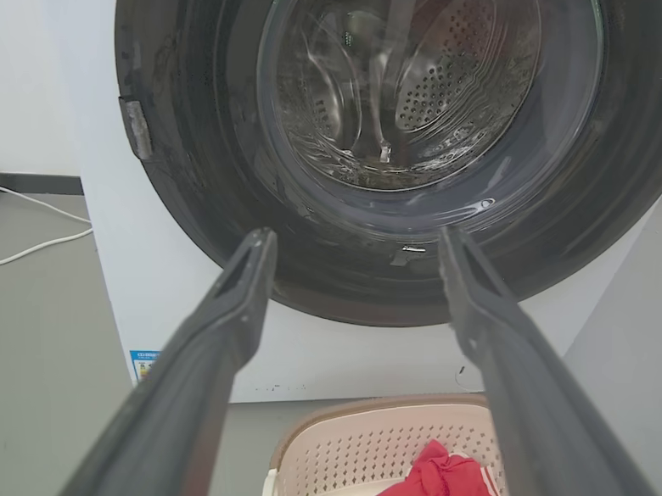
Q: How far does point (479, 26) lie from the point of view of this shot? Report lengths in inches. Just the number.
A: 14.4
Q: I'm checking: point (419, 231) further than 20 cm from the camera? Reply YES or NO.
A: YES
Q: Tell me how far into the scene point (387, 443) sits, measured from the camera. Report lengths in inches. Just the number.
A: 21.3
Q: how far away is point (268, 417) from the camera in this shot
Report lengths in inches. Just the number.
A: 25.5
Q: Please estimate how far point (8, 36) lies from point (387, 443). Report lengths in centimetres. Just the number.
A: 105.1
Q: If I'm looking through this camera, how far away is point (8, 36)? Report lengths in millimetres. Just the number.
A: 849
